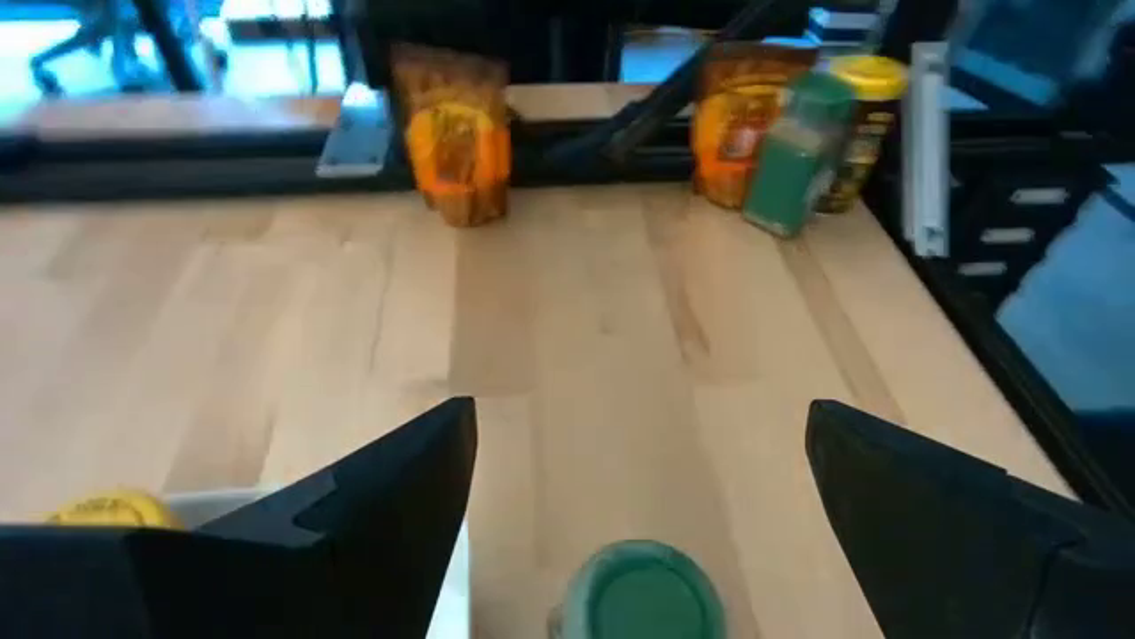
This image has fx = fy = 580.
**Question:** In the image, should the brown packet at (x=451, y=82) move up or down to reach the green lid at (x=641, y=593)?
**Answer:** down

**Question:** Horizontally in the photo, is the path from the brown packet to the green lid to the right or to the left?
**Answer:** right

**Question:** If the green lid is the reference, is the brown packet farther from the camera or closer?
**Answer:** farther

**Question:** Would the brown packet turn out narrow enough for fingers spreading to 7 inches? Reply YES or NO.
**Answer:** YES

